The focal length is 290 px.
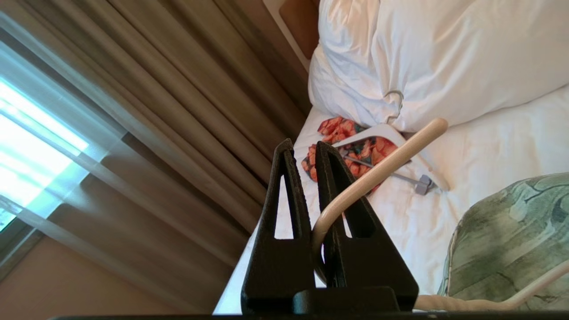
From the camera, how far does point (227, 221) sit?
5.673 ft

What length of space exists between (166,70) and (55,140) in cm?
60.6

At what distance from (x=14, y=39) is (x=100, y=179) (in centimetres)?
68.2

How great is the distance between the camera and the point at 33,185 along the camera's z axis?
1.170 m

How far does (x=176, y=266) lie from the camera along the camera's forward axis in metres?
1.487

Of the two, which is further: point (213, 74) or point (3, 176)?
point (213, 74)

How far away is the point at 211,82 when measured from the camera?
173.4 centimetres

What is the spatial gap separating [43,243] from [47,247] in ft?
0.065

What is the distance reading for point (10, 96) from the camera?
3.892 ft

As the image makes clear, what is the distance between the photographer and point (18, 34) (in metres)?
1.145

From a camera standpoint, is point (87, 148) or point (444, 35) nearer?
point (444, 35)

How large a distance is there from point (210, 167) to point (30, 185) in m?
0.776

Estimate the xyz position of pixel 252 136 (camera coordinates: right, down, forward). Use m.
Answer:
(-0.211, -0.160, 1.836)

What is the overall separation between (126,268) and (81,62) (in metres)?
0.946

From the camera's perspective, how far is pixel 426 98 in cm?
74.7

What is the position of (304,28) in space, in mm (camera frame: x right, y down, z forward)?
(103, -718, 1528)

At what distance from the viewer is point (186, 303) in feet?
4.861

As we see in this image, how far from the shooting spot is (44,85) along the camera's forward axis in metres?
1.253

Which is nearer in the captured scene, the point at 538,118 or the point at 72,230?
the point at 538,118

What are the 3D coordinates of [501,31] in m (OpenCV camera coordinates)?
(0.493, -0.297, 0.639)

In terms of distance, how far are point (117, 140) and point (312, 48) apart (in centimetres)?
110.6

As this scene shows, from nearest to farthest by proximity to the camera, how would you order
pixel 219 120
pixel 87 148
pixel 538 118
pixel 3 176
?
pixel 538 118 → pixel 3 176 → pixel 87 148 → pixel 219 120

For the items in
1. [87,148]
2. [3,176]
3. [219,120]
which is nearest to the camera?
[3,176]
